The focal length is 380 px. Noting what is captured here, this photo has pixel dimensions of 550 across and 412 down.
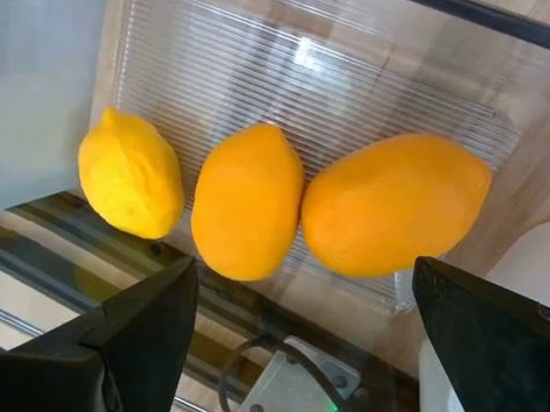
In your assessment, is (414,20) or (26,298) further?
(26,298)

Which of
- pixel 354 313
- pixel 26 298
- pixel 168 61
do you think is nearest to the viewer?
pixel 168 61

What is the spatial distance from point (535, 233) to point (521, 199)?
0.059 ft

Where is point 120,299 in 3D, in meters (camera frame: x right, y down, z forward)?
(-0.032, 0.019, 0.077)

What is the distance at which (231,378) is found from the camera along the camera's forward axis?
0.247m

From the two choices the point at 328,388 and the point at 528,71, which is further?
the point at 328,388

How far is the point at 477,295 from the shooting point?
0.260 ft

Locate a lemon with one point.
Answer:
(131, 172)

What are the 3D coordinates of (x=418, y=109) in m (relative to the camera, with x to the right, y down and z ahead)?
(0.069, -0.046, 0.183)

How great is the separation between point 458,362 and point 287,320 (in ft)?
0.524

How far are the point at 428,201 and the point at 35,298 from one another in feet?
0.956

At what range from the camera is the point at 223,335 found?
252 mm

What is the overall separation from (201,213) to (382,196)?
8.1 centimetres

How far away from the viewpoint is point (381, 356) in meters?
0.236

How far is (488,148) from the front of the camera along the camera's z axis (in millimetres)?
182

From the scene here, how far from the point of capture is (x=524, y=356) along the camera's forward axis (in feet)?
0.215

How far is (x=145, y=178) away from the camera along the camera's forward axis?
18.4 centimetres

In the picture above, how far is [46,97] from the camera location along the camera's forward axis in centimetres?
17.3
